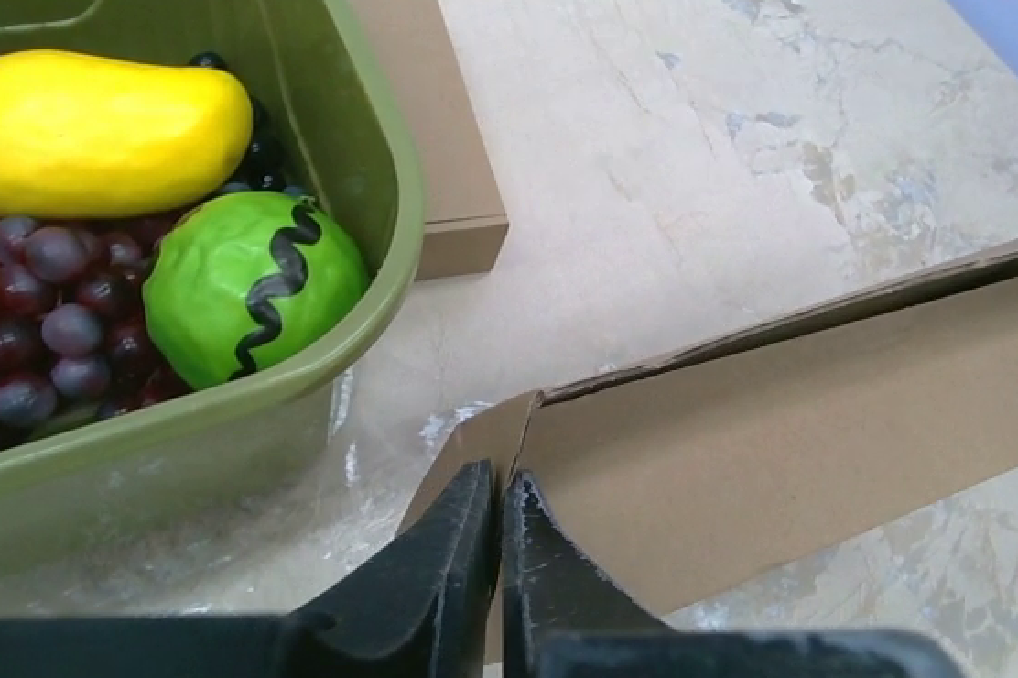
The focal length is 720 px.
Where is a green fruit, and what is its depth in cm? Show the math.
Pixel: (259, 273)
Endpoints: (154, 343), (334, 223)
Size in the image = sqrt((334 - 154)^2 + (343 - 223)^2) = 216 px
Physical size: about 7.5 cm
Depth = focal length * physical size / size in the image = 720 * 7.5 / 216 = 25.0 cm
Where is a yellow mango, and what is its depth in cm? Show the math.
Pixel: (52, 132)
Endpoints: (96, 57), (96, 217)
Size in the image = 217 - 57 = 160 px
Physical size: about 6.1 cm
Depth = focal length * physical size / size in the image = 720 * 6.1 / 160 = 27.4 cm
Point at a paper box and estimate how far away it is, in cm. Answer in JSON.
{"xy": [722, 459], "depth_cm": 19.4}
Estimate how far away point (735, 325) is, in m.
0.448
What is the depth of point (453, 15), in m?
0.499
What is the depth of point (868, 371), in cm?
21.9
